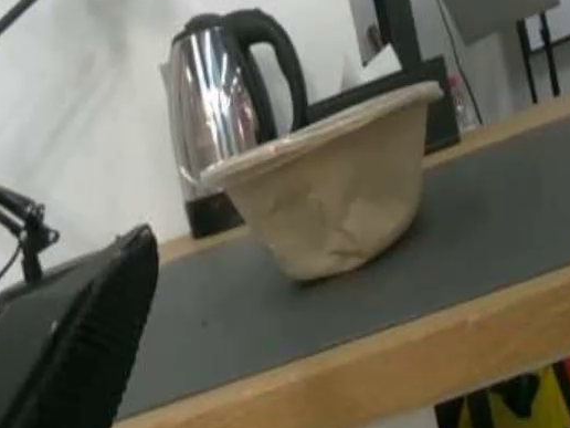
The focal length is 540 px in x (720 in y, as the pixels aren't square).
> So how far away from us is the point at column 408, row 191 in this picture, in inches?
about 13.7 in
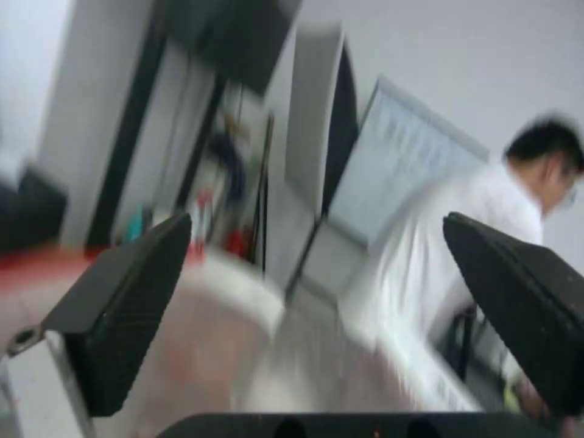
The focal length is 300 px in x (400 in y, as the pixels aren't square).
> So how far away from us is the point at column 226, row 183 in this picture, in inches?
about 63.8 in
